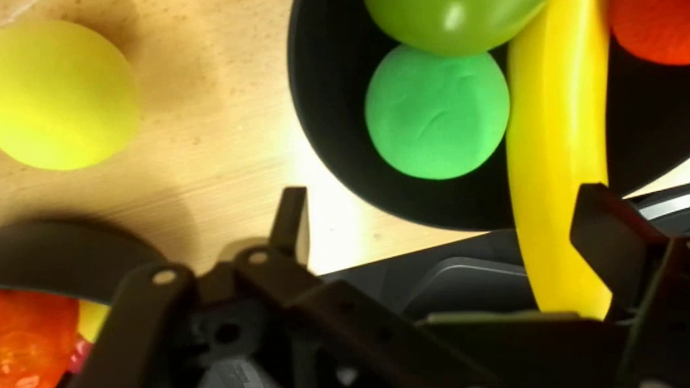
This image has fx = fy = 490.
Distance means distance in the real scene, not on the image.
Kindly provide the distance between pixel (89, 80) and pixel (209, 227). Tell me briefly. About 147 mm, straight-line.
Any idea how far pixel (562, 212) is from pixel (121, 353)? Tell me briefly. That's roughly 171 mm.
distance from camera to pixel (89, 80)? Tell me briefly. 188 mm from the camera.
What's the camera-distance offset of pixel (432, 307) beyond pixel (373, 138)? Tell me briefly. About 1066 mm further away.
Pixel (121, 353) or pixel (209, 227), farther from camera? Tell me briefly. Pixel (209, 227) is deeper.
